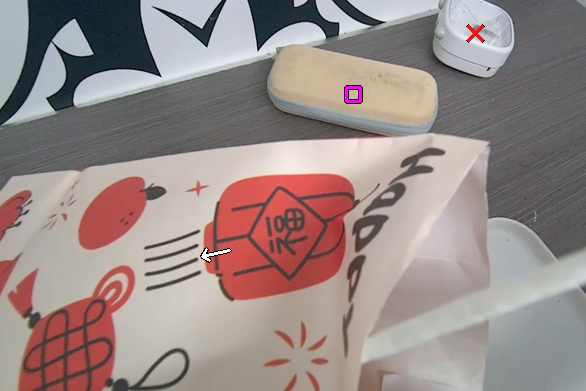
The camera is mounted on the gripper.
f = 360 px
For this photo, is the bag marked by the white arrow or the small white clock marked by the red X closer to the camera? The bag.
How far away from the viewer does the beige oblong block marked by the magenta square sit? ~0.354 metres.
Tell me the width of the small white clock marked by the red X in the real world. ~0.093 metres.
